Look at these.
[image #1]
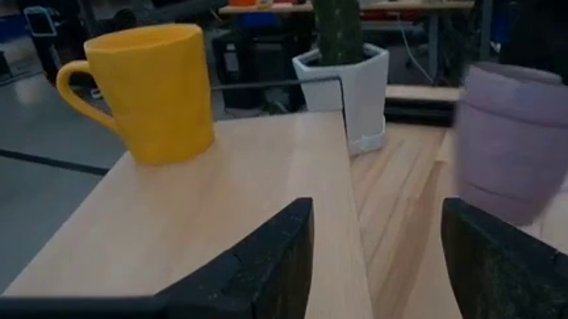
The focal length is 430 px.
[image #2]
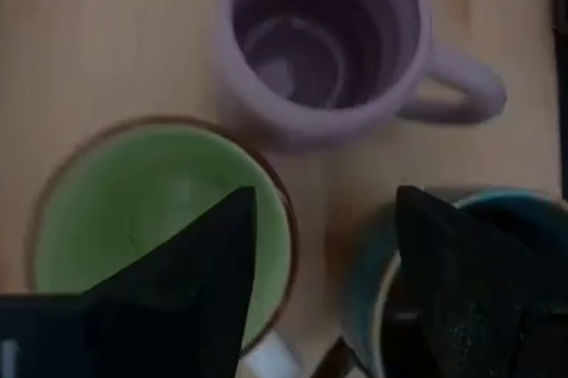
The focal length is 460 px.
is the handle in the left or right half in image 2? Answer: Right
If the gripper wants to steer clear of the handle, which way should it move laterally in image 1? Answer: Right
